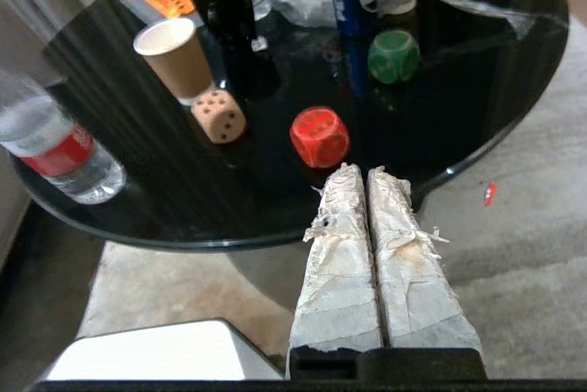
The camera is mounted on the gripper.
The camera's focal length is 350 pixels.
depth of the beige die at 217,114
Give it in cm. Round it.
43cm
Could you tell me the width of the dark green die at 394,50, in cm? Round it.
7cm
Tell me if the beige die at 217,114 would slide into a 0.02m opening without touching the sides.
no
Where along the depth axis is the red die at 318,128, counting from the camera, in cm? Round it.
38cm
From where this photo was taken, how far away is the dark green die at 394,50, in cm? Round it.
44cm
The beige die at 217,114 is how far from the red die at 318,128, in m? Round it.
0.14m
